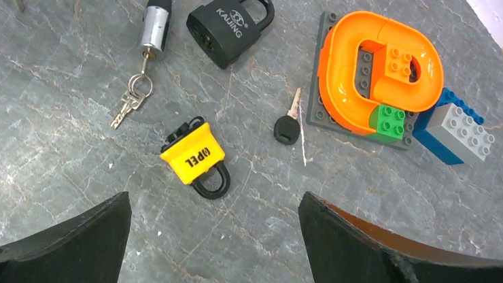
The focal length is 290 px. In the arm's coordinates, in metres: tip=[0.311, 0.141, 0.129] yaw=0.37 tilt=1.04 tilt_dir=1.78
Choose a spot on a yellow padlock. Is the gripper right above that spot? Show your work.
Yellow padlock: at (195, 158)
Spot straight below the gripper: (182, 200)
Error right in the image ~ 0.006 m
Error up in the image ~ 0.034 m
Image right, in the arm's axes = (cos(yaw), sin(yaw)) = (cos(0.37), sin(0.37)) = (0.932, 0.362)
Image up, in the arm's axes = (-sin(yaw), cos(yaw)) = (-0.362, 0.932)
Move = error right * image right + error up * image up = 0.006 * (0.932, 0.362) + 0.034 * (-0.362, 0.932) = (-0.007, 0.034) m
Target = tip + move = (0.311, 0.141) + (-0.007, 0.034) = (0.304, 0.175) m
Length of the move = sqrt((-0.007)**2 + 0.034**2) = 0.035 m
Lined up (within 0.02 m)? 0.035 >= 0.02, so no
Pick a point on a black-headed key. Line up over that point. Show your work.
Black-headed key: at (288, 124)
Spot straight below the gripper: (182, 200)
Error right in the image ~ 0.103 m
Error up in the image ~ 0.075 m
Image right, in the arm's axes = (cos(yaw), sin(yaw)) = (cos(0.37), sin(0.37)) = (0.932, 0.362)
Image up, in the arm's axes = (-sin(yaw), cos(yaw)) = (-0.362, 0.932)
Move = error right * image right + error up * image up = 0.103 * (0.932, 0.362) + 0.075 * (-0.362, 0.932) = (0.069, 0.107) m
Target = tip + move = (0.311, 0.141) + (0.069, 0.107) = (0.380, 0.248) m
Length of the move = sqrt(0.069**2 + 0.107**2) = 0.127 m
Lined up before moving (within 0.02 m)? 0.127 >= 0.02, so no
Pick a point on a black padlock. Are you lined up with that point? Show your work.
Black padlock: at (231, 27)
Spot straight below the gripper: (182, 200)
Error right in the image ~ 0.038 m
Error up in the image ~ 0.155 m
Image right, in the arm's axes = (cos(yaw), sin(yaw)) = (cos(0.37), sin(0.37)) = (0.932, 0.362)
Image up, in the arm's axes = (-sin(yaw), cos(yaw)) = (-0.362, 0.932)
Move = error right * image right + error up * image up = 0.038 * (0.932, 0.362) + 0.155 * (-0.362, 0.932) = (-0.021, 0.158) m
Target = tip + move = (0.311, 0.141) + (-0.021, 0.158) = (0.290, 0.299) m
Length of the move = sqrt((-0.021)**2 + 0.158**2) = 0.159 m
Lined up (within 0.02 m)? 0.159 >= 0.02, so no
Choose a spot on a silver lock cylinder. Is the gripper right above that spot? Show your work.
Silver lock cylinder: at (156, 27)
Spot straight below the gripper: (182, 200)
Error right in the image ~ -0.029 m
Error up in the image ~ 0.146 m
Image right, in the arm's axes = (cos(yaw), sin(yaw)) = (cos(0.37), sin(0.37)) = (0.932, 0.362)
Image up, in the arm's axes = (-sin(yaw), cos(yaw)) = (-0.362, 0.932)
Move = error right * image right + error up * image up = -0.029 * (0.932, 0.362) + 0.146 * (-0.362, 0.932) = (-0.080, 0.126) m
Target = tip + move = (0.311, 0.141) + (-0.080, 0.126) = (0.231, 0.267) m
Length of the move = sqrt((-0.080)**2 + 0.126**2) = 0.149 m
Lined up (within 0.02 m)? 0.149 >= 0.02, so no
